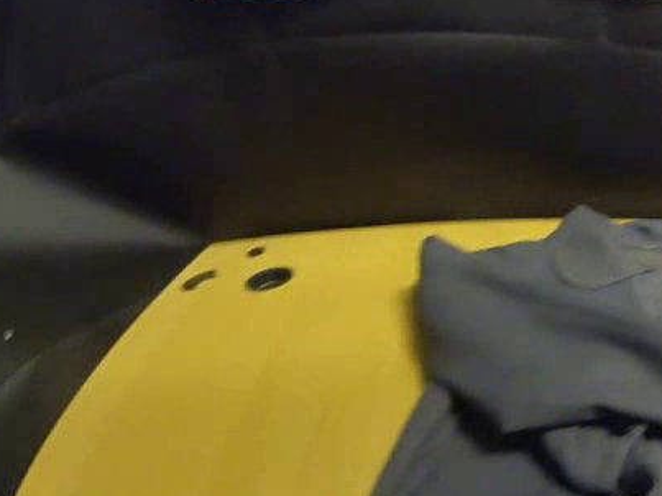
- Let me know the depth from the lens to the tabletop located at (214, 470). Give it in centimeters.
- 29.0 centimeters
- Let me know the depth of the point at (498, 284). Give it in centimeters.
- 34.5 centimeters
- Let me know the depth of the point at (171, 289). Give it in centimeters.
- 59.9 centimeters
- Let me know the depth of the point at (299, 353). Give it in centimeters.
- 39.4 centimeters
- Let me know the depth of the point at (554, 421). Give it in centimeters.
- 22.6 centimeters
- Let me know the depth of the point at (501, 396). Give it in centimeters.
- 25.6 centimeters
